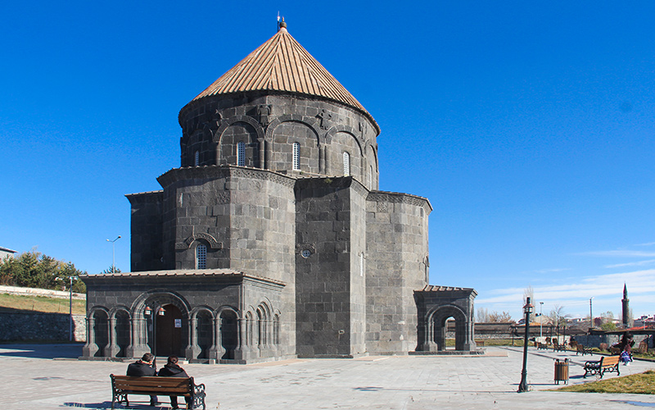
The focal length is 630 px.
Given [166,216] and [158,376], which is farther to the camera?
[166,216]

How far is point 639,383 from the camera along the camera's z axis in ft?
53.7

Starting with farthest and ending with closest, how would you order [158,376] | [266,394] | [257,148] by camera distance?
[257,148] > [266,394] > [158,376]

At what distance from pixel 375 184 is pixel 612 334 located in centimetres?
1987

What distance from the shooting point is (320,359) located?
2727 centimetres

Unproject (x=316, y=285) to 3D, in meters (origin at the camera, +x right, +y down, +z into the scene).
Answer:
(-0.49, 3.61, 28.41)

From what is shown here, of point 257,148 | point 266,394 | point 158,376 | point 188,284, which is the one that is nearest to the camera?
point 158,376

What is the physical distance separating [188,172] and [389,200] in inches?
398

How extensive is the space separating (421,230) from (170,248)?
12.8 meters

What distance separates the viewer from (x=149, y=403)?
13.1m

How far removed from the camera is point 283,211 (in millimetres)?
28750

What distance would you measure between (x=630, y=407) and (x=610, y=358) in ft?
26.6

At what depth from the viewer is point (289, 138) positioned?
1203 inches

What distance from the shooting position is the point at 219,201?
2741 cm

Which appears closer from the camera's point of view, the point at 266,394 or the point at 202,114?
the point at 266,394

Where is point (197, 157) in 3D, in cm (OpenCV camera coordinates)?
(-646, -234, 3156)

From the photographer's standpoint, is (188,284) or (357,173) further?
(357,173)

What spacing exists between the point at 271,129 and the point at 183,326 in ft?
34.7

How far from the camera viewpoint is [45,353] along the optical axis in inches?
1139

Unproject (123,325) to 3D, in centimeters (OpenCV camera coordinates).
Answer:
(-816, 482, 2533)

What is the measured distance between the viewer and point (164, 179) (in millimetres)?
28625

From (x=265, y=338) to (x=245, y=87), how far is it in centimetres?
1252

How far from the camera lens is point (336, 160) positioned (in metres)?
31.5
